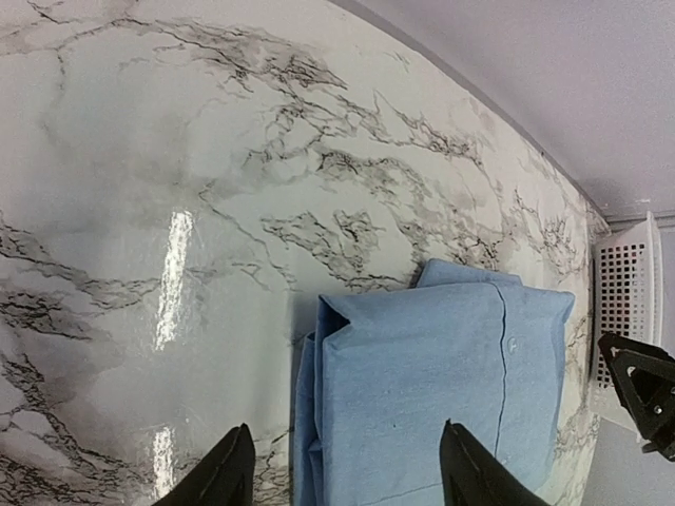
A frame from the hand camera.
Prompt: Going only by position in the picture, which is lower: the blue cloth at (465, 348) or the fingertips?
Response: In the picture, the fingertips appear lower than the blue cloth at (465, 348).

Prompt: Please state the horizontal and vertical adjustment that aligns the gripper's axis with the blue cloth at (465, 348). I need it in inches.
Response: Move 2.8in to the right and 1.7in down.

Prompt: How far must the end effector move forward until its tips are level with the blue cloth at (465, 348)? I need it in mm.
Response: Something like 96mm.

